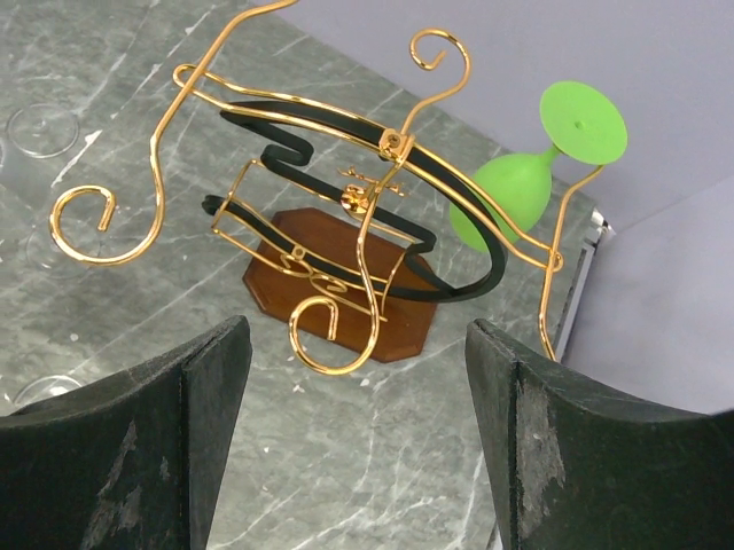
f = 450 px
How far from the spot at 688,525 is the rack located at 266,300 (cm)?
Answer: 46.6 centimeters
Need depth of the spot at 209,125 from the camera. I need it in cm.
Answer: 54.8 centimeters
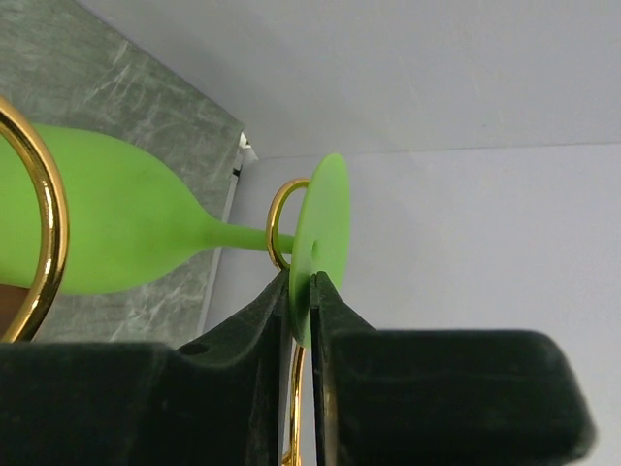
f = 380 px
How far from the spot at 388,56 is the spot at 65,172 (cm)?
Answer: 24.8 centimeters
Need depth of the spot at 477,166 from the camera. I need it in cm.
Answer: 37.3 centimeters
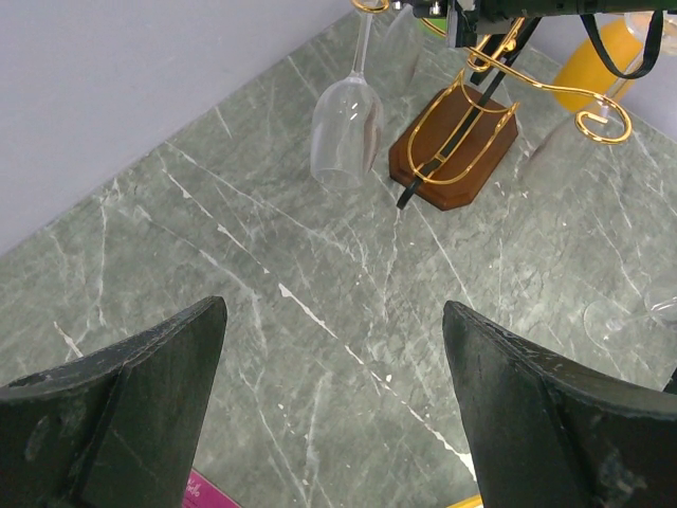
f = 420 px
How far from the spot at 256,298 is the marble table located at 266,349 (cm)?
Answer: 6.4 centimeters
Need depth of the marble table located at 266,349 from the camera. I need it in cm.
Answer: 49.2 centimeters
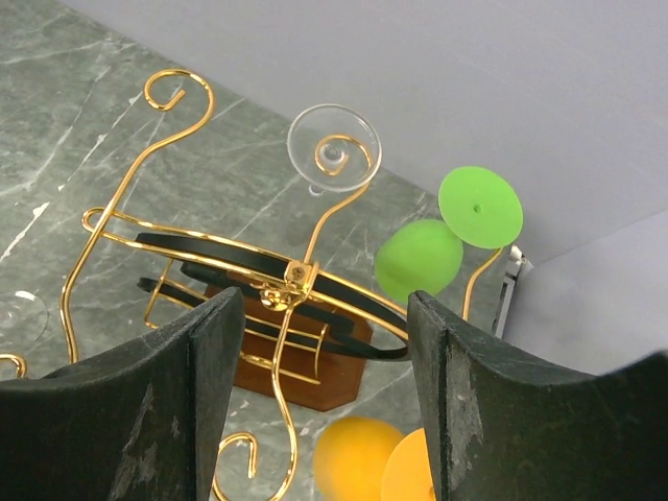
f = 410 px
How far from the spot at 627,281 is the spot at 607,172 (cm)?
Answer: 12.5 centimeters
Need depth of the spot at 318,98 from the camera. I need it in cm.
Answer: 56.6 centimeters
